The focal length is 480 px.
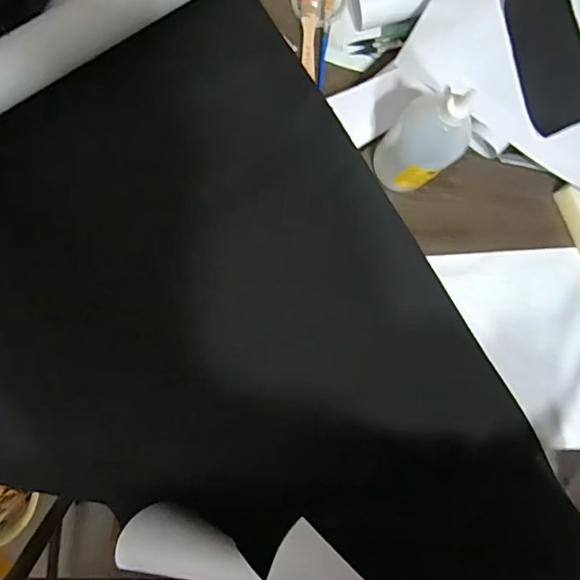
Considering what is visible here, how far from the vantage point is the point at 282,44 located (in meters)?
0.615

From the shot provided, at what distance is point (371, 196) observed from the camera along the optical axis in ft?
2.002

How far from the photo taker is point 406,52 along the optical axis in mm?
586

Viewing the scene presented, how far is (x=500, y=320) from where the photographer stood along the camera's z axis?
25.17 inches

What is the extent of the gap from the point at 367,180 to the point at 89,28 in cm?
37.1

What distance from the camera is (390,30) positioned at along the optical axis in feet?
2.096

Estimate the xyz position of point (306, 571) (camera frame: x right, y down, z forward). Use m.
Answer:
(0.016, 0.262, 0.440)

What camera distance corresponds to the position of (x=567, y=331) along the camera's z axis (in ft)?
2.092

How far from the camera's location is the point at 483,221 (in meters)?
0.651

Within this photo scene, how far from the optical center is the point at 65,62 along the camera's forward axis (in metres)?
0.575

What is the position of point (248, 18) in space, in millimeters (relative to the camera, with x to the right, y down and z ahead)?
(-51, -334, 610)

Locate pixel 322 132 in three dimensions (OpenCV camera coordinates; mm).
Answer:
(40, -193, 606)

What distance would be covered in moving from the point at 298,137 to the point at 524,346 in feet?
1.307

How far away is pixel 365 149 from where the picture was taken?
2.046 ft

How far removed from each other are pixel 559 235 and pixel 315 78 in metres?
0.380

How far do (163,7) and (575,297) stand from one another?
636 mm
